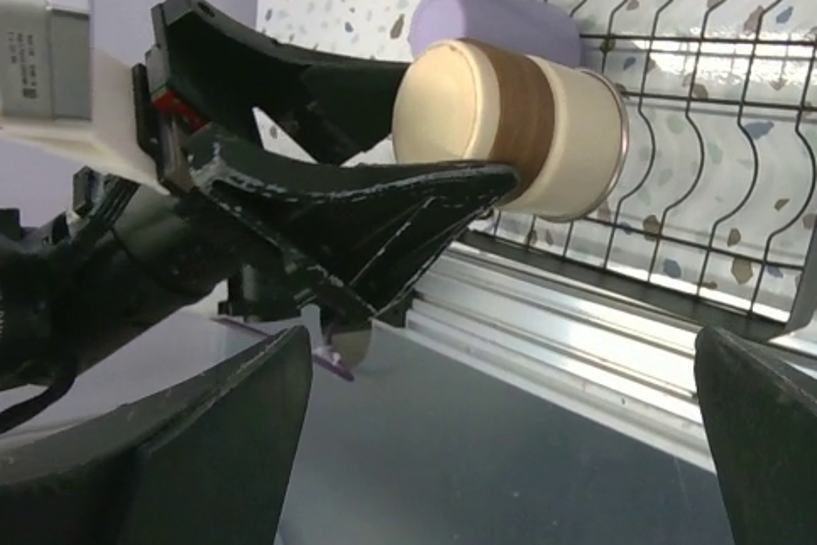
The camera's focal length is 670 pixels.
Question: Robot, how far forward along the gripper's pointing direction is the held tan cup @ column 520, row 127 from your fingertips?
Answer: 0.129 meters

Question: If I wanted my jaws lined up with the lavender cup @ column 491, row 17, how far would I slide sideways?
Answer: left by 0.009 meters

Question: Along the approach vector, what's the offset from the TCP to the lavender cup @ column 491, row 17?
Answer: 0.299 meters

Question: distance left right from fingers to the held tan cup @ column 520, row 127?
Answer: right by 0.006 meters

